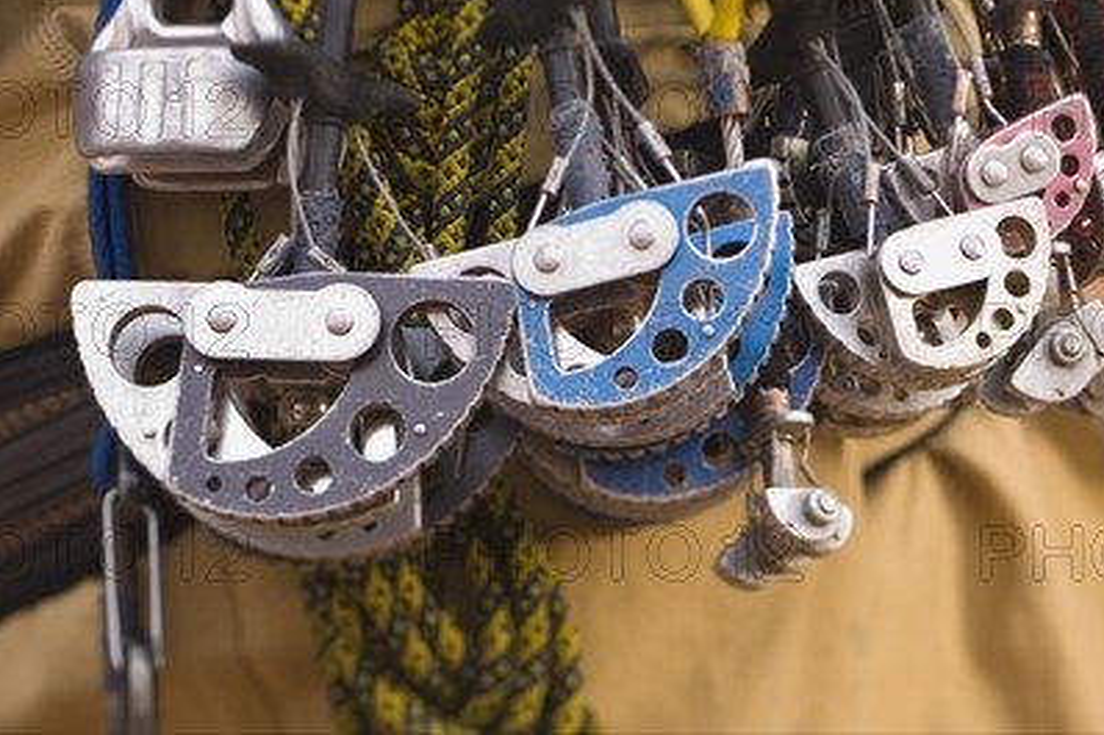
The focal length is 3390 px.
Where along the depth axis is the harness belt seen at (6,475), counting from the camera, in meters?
0.917
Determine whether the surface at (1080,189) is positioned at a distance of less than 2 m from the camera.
Yes.
